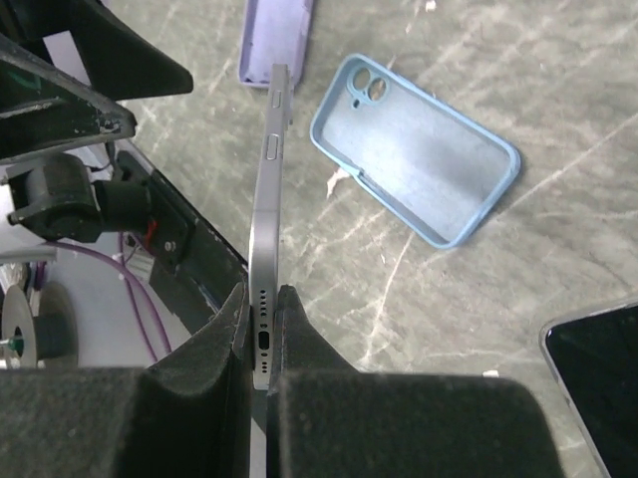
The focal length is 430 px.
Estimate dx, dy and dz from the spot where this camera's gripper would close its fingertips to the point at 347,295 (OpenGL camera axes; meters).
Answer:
(0.039, -0.026, -0.195)

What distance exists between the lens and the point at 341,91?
1.119 ft

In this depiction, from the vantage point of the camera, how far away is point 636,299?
222mm

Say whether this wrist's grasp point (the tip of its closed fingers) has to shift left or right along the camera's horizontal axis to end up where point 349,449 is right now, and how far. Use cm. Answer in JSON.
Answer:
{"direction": "right", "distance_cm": 2.0}

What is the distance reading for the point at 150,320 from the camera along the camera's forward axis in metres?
0.54

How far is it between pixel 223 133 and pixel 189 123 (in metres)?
0.07

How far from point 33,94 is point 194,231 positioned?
0.901 ft

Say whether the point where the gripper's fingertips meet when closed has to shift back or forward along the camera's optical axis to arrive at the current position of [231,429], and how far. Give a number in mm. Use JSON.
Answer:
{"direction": "back", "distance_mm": 91}

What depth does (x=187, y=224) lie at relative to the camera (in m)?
0.47

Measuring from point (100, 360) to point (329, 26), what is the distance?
582 millimetres

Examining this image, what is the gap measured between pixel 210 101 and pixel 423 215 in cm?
27.2

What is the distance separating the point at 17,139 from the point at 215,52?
0.898 ft

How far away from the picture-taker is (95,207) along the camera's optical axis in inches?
17.27

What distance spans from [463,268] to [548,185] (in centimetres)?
6.9

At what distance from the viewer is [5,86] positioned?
201mm

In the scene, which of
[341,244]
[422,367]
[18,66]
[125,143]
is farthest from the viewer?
[125,143]

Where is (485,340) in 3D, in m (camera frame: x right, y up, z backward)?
(0.103, -0.063, -0.277)

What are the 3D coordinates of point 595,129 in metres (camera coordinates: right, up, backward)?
(0.145, 0.058, -0.238)

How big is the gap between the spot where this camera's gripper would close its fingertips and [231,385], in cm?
8.7

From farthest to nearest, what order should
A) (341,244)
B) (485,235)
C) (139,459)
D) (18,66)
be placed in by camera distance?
(341,244) > (485,235) > (18,66) > (139,459)

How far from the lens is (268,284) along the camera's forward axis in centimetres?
11.0

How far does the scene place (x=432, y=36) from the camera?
294mm

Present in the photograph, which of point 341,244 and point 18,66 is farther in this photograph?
point 341,244

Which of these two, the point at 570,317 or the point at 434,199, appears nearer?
the point at 570,317

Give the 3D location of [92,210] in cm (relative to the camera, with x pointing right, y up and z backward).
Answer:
(-23.7, 3.0, -43.2)

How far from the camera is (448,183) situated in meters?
0.29

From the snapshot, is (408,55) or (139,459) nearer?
(139,459)
